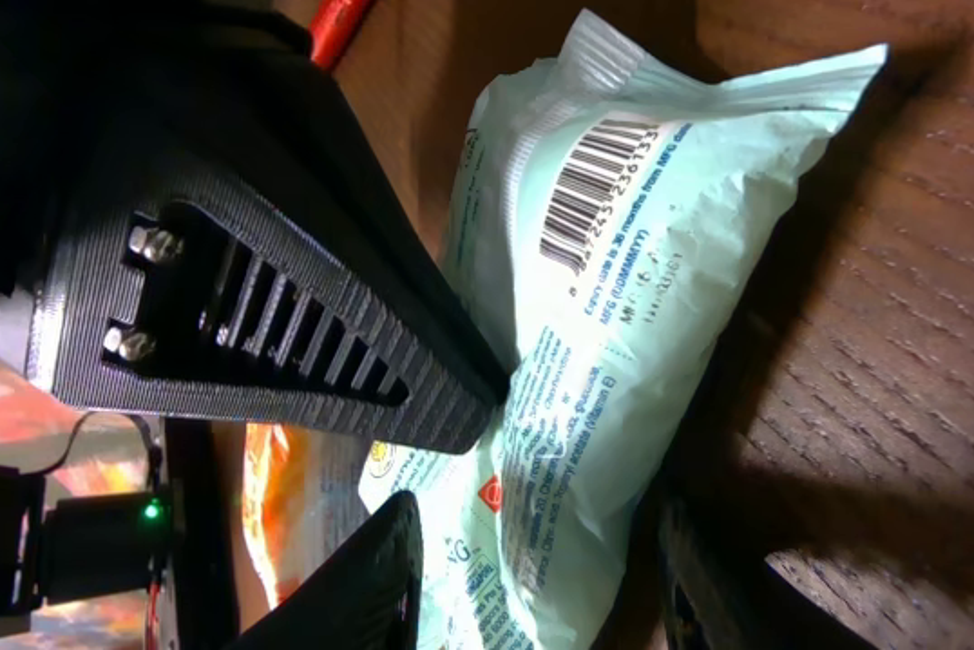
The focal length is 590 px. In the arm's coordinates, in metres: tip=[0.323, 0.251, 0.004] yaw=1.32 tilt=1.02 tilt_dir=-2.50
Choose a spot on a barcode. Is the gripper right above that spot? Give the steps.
Barcode: pixel (605, 149)
Spot straight below the gripper: (529, 537)
Gap right in the picture: about 0.020 m
Gap up in the picture: about 0.058 m
Picture right, in the arm's axes = (cos(yaw), sin(yaw)) = (cos(1.32), sin(1.32)) = (0.248, 0.969)
Picture up, in the arm's axes = (-sin(yaw), cos(yaw)) = (-0.969, 0.248)
Move = gap right * picture right + gap up * picture up = 0.020 * (0.248, 0.969) + 0.058 * (-0.969, 0.248) = (-0.051, 0.034) m
Goal = tip + move = (0.323, 0.251) + (-0.051, 0.034) = (0.272, 0.285) m
Length of the move = sqrt((-0.051)^2 + 0.034^2) = 0.061 m
Lined up (within 0.02 m)? 0.061 >= 0.02, so no
